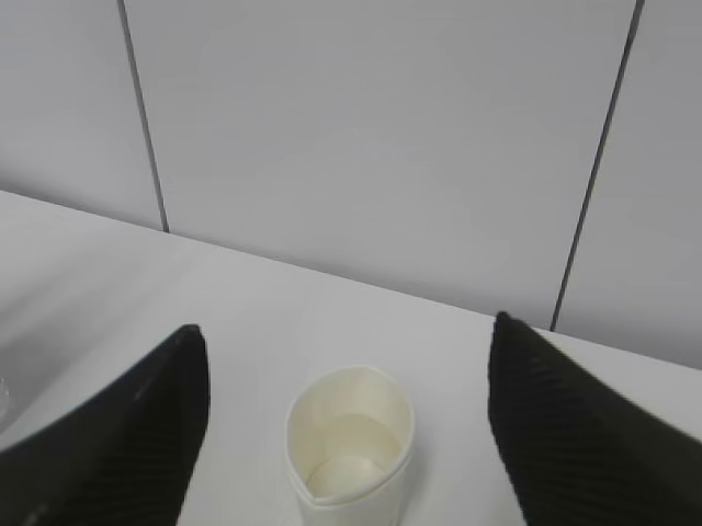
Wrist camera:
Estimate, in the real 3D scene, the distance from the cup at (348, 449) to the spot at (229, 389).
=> 0.117 meters
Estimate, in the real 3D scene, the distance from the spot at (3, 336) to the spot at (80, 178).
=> 0.217 meters
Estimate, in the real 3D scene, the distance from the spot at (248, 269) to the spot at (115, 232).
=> 0.170 meters
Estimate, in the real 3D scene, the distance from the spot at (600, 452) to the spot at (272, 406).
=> 0.341 meters
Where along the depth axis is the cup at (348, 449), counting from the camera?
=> 0.334 meters
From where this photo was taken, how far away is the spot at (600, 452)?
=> 0.077 meters
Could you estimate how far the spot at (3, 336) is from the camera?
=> 0.457 meters
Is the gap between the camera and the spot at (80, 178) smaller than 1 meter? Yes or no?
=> yes
